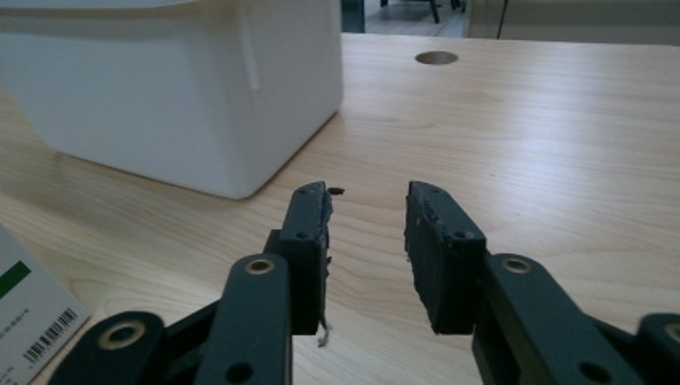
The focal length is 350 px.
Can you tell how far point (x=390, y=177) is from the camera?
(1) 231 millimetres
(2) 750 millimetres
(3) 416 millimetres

1

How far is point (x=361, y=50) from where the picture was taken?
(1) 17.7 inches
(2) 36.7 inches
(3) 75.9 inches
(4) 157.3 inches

1

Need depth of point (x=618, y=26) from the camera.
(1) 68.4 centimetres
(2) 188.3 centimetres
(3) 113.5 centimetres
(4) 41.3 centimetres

3

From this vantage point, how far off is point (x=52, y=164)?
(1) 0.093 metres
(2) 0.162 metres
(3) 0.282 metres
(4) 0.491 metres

3

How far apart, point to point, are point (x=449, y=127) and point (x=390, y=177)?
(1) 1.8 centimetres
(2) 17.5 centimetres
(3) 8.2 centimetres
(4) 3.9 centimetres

3

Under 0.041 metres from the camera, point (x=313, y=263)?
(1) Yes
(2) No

2

